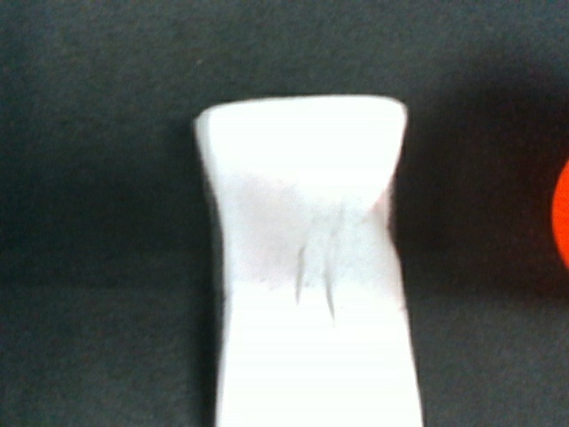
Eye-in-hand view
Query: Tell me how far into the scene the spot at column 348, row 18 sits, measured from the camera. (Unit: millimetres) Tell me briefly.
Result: The spot at column 348, row 18 sits about 169 mm away.
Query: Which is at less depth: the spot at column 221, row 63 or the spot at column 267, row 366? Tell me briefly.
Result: The spot at column 267, row 366 is closest.
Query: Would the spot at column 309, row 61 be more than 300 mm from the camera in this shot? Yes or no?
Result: no
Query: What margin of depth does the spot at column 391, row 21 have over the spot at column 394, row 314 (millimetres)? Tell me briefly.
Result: By about 27 mm.
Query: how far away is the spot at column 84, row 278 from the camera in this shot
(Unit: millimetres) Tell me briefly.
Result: 170 mm or so.
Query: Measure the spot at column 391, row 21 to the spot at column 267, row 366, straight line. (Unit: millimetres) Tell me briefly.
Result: Around 110 mm, point to point.
